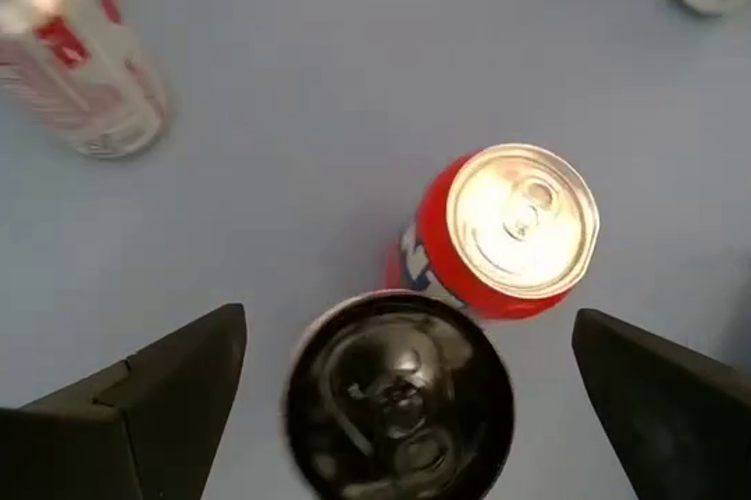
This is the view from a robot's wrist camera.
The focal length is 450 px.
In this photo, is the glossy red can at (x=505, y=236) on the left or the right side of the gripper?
right
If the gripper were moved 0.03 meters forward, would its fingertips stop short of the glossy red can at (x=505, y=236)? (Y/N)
Y
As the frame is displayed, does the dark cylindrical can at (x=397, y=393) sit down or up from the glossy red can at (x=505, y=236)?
down
